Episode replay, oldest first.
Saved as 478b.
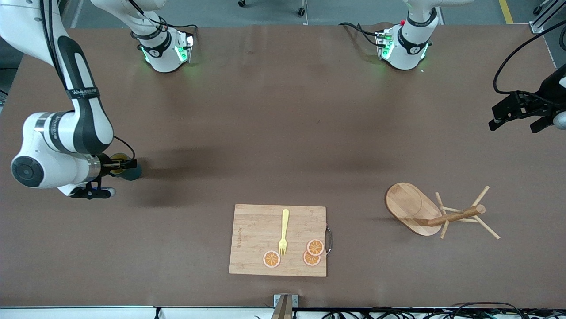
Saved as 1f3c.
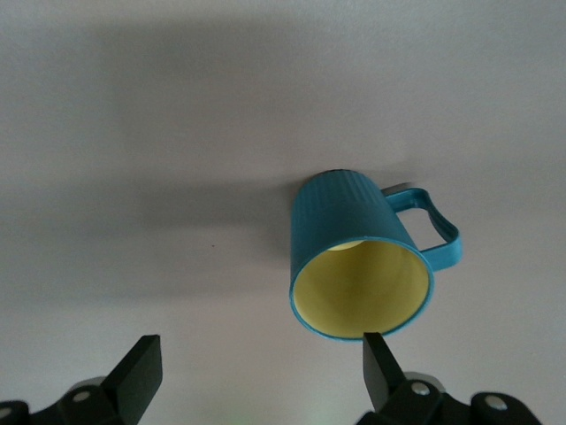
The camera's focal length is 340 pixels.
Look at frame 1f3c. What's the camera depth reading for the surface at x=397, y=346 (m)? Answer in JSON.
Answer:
{"result_m": 0.360}
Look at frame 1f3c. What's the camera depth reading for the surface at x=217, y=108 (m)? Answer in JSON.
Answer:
{"result_m": 0.240}
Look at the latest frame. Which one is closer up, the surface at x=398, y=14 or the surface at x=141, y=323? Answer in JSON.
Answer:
{"result": "surface at x=398, y=14"}
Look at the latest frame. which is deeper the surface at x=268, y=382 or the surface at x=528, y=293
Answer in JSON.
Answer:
{"result": "surface at x=268, y=382"}
